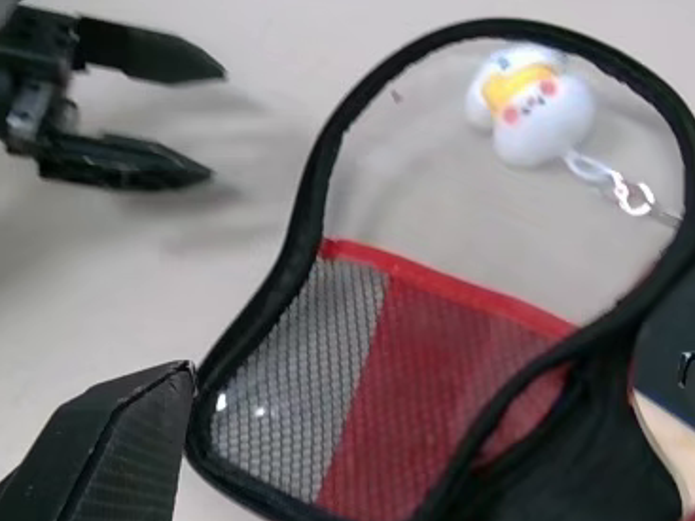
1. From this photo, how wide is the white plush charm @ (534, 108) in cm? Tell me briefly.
The physical width of the white plush charm @ (534, 108) comes out to 6.3 centimeters.
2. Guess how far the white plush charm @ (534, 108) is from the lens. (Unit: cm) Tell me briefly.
In camera coordinates, the white plush charm @ (534, 108) has a depth of 36.3 centimeters.
